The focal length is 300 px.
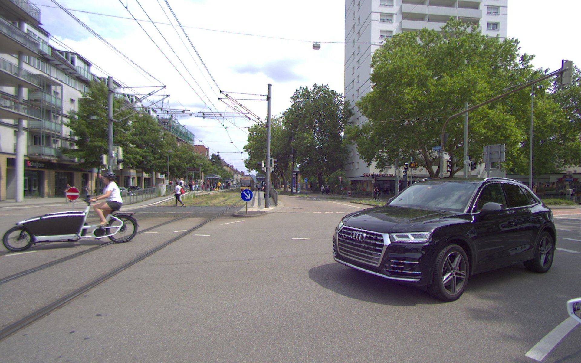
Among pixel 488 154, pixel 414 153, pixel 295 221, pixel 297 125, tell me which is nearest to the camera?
pixel 295 221

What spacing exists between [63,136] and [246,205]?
32.1 meters

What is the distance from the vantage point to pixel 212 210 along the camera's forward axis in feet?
51.1

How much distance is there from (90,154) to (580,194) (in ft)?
216

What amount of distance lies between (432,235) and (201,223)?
833cm

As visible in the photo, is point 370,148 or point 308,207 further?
point 370,148

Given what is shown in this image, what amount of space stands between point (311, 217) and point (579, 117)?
4784 centimetres

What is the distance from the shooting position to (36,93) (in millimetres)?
31358

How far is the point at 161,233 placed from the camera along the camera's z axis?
8.33 meters

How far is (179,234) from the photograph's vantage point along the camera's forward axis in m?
8.45

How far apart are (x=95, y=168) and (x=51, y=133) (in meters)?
5.92

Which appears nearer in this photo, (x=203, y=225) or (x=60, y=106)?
(x=203, y=225)

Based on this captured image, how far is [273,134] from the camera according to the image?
71.3 m

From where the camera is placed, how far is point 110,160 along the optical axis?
18526 millimetres

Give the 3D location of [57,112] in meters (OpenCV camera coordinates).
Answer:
(-28.43, -8.34, 36.07)

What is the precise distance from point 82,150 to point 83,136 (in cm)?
269

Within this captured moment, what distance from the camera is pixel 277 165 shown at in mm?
77981

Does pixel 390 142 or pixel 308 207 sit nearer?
pixel 308 207

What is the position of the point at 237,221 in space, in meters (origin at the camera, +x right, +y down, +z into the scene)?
(-2.04, 1.37, 11.11)

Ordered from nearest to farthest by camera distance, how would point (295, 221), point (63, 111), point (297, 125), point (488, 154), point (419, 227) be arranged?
point (419, 227)
point (295, 221)
point (488, 154)
point (63, 111)
point (297, 125)

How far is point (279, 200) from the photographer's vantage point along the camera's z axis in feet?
81.1

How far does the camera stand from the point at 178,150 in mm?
67000

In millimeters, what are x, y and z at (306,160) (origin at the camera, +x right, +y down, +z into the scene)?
(2959, -4623, 61401)
